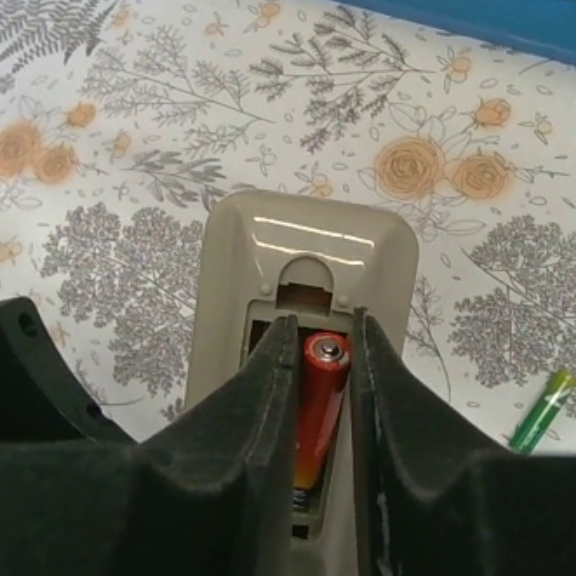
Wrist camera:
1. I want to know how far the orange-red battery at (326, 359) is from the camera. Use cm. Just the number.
13.0
